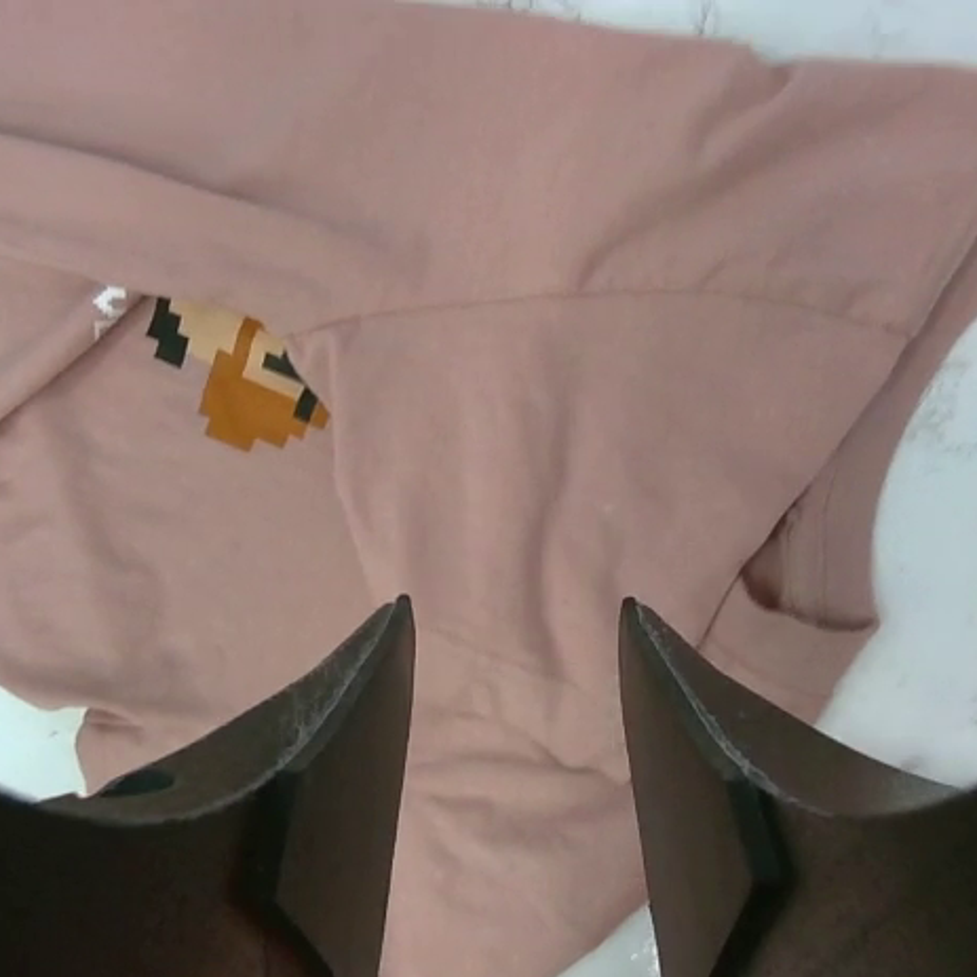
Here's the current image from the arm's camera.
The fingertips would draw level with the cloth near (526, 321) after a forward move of 16.8 centimetres.
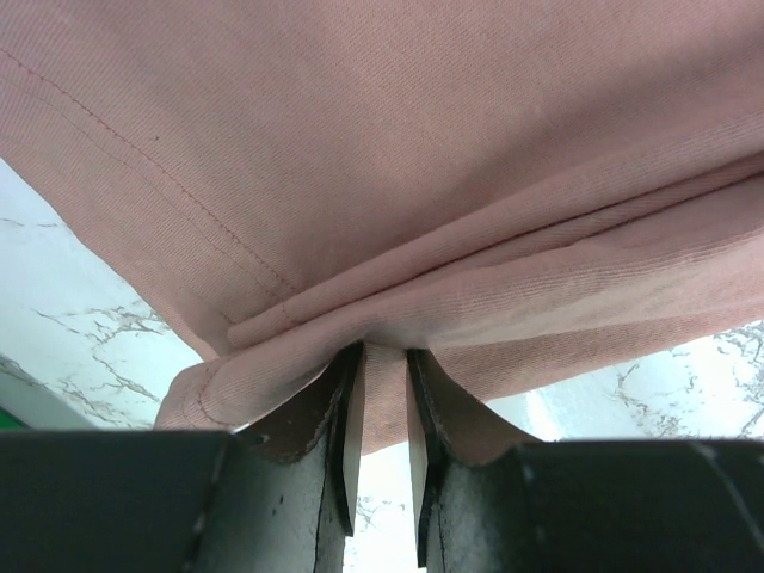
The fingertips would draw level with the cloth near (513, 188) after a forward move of 1.7 centimetres.
